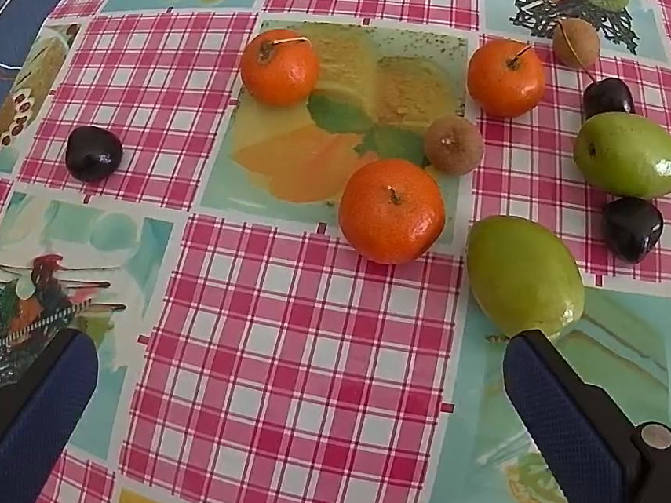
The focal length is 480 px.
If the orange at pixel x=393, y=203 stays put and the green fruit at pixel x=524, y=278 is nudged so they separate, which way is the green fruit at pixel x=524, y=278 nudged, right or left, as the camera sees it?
Right

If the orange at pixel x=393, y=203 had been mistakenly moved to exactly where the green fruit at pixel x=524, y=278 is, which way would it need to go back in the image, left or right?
Left

